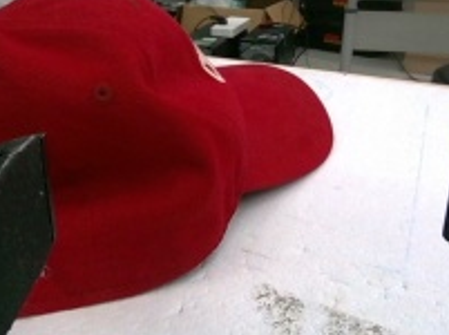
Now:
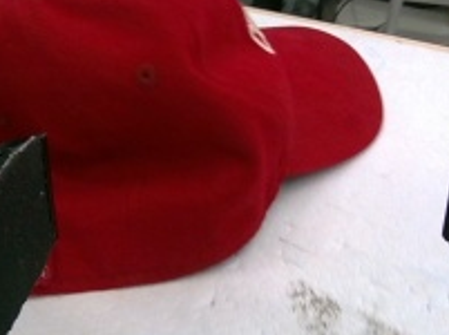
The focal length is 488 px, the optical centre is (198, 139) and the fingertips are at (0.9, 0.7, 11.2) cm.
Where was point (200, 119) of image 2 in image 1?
[156, 131]
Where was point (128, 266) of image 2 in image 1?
[96, 284]
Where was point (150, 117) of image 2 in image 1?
[110, 132]
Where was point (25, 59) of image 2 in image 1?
out of view
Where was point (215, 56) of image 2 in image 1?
[167, 77]
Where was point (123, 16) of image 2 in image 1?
[80, 39]
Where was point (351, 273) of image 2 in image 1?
[312, 273]
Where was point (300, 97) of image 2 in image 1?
[253, 122]
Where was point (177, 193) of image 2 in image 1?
[140, 205]
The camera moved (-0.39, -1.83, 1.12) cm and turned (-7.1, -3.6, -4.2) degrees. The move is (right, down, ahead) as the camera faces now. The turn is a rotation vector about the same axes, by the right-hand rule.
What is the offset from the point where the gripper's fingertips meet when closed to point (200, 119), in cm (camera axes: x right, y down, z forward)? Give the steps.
In image 1: (156, 131)
Lens distortion: small
Corrected for the turn = (156, 131) rotated by (7.1, 3.6, 4.2) degrees = (189, 68)
Disparity in y = 68 - 119 = -51 px
Pixels from centre = 68 - 139 = -71 px
Depth = (focal length * move down - pixels from centre * move ahead) / disparity = (488 * (-1.83) - (-71) * 1.12) / (-51) = (-893.04 - (-79.52)) / (-51) = -813.52 / (-51) = 16.0 cm
Right of the camera = (x - centre x) * depth / focal length = (200 - 198) * 16.0 / 488 = 0.1 cm
Down from the camera = (y - centre y) * depth / focal length = (119 - 139) * 16.0 / 488 = -0.7 cm
Offset = (right, down, depth) - fingertips = (0.1, -0.7, 16.0) - (0.9, 0.7, 11.2) = (-0.8, -1.4, 4.8) cm
Would the fingertips close on that exact spot? no
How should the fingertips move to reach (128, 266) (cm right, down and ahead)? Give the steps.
In image 1: (96, 284)
Lens distortion: small
Corrected for the turn = (96, 284) rotated by (7.1, 3.6, 4.2) degrees = (122, 213)
Disparity in y = 213 - 266 = -53 px
Pixels from centre = 213 - 139 = 74 px
Depth = (focal length * move down - pixels from centre * move ahead) / disparity = (488 * (-1.83) - 74 * 1.12) / (-53) = (-893.04 - 82.88) / (-53) = -975.92 / (-53) = 18.4 cm
Right of the camera = (x - centre x) * depth / focal length = (128 - 198) * 18.4 / 488 = -2.6 cm
Down from the camera = (y - centre y) * depth / focal length = (266 - 139) * 18.4 / 488 = 4.8 cm
Offset = (right, down, depth) - fingertips = (-2.6, 4.8, 18.4) - (0.9, 0.7, 11.2) = (-3.5, 4.1, 7.2) cm
Would the fingertips close on that exact spot? no
